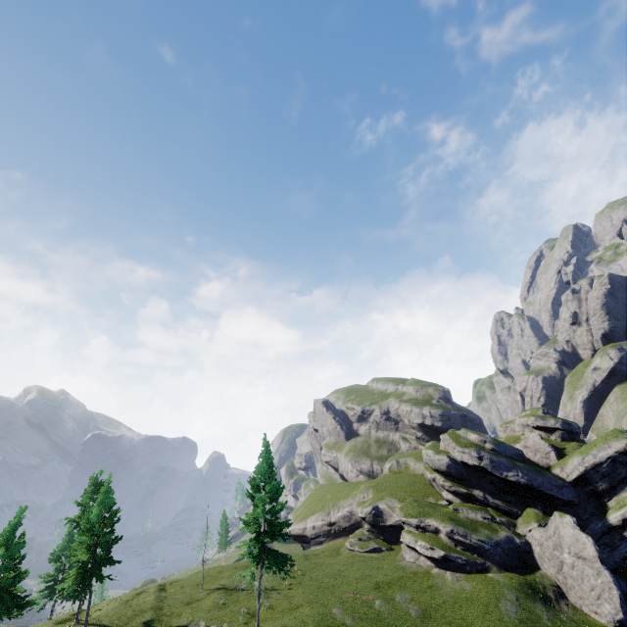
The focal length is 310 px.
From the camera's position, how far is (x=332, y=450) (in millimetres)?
78812

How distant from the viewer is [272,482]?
27766mm

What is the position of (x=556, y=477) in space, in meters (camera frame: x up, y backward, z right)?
(-22.28, -42.56, 33.05)

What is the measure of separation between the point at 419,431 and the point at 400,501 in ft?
80.7

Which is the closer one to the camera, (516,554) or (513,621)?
(513,621)

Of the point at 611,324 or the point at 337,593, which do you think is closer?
the point at 337,593

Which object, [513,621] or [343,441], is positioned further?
[343,441]

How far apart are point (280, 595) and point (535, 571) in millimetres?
29332

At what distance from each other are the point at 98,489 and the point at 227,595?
18910mm

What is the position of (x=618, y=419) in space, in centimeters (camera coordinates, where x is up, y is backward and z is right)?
(-1974, -5822, 5667)

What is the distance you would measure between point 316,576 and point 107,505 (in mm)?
25641

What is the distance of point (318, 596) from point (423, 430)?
146ft

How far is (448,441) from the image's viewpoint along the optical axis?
160ft

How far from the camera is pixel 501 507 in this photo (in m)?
42.6

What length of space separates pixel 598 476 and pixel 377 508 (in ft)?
98.0

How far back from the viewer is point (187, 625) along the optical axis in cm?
2986

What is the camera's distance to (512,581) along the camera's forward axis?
34500 millimetres

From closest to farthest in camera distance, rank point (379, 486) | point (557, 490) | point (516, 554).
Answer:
point (516, 554) < point (557, 490) < point (379, 486)

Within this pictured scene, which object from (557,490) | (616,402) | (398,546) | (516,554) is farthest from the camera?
(616,402)

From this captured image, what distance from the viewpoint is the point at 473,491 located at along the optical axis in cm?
4447

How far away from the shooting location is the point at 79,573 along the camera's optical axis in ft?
96.6

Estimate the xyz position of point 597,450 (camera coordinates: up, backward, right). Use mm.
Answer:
(-18051, -41406, 37460)

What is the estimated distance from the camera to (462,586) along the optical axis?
3438 cm
